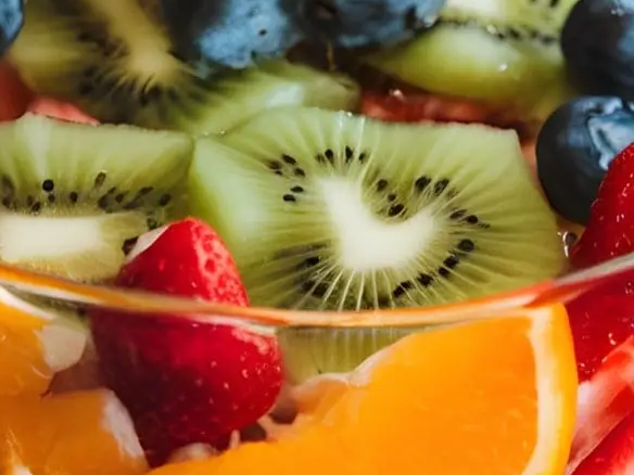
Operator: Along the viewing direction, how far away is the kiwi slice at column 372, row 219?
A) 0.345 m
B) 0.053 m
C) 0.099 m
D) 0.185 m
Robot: A) 0.345 m
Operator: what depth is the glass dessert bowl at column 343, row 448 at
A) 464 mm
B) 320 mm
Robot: B) 320 mm
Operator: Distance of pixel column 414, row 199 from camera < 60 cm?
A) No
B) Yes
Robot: B) Yes
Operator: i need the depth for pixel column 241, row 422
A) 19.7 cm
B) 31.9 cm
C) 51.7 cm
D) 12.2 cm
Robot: B) 31.9 cm
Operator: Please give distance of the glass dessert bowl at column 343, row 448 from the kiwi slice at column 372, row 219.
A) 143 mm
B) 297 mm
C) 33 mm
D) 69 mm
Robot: C) 33 mm
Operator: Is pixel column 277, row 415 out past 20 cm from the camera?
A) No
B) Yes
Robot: B) Yes
